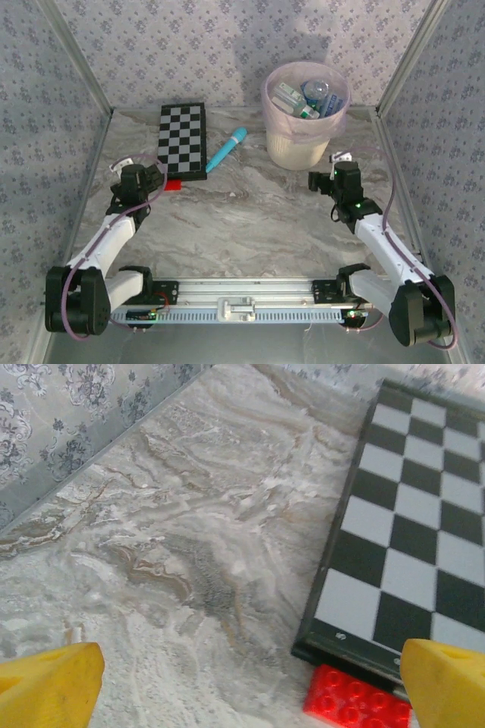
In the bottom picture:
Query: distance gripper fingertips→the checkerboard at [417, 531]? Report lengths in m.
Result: About 0.21 metres.
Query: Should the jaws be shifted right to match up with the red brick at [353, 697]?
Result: yes
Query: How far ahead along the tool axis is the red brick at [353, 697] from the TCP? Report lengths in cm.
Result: It's 6 centimetres.
